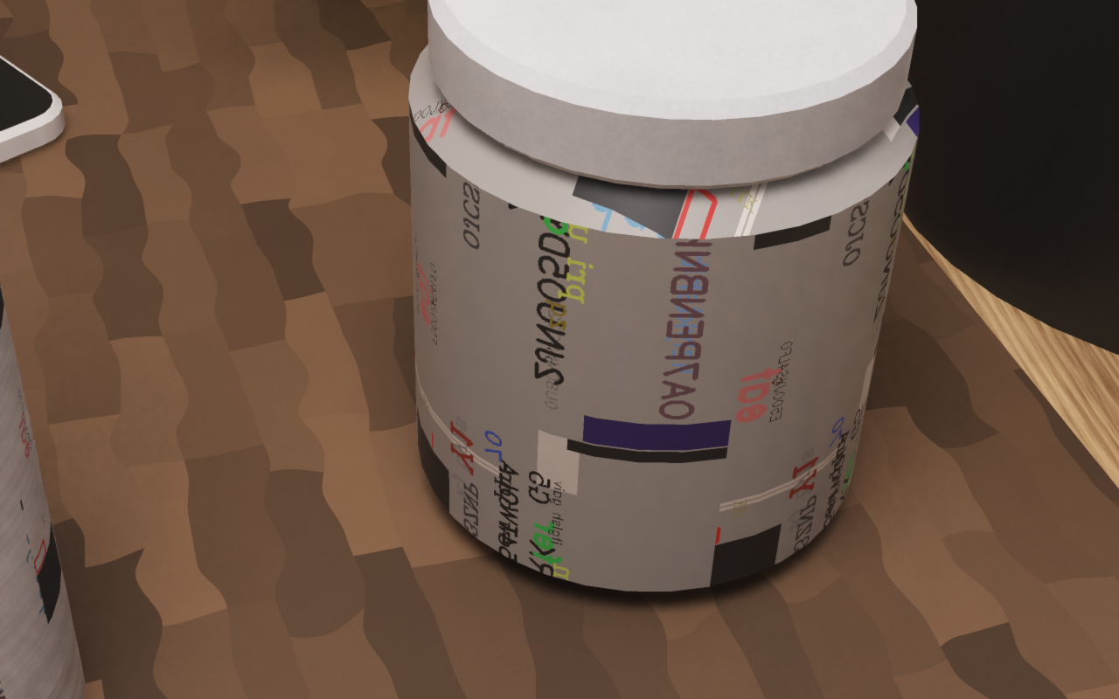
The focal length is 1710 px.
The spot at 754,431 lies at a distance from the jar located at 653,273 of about 3.8 cm.
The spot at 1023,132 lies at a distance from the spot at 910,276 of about 4.4 cm.
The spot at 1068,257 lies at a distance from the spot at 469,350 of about 14.4 cm.
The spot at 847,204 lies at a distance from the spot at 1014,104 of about 11.0 cm.
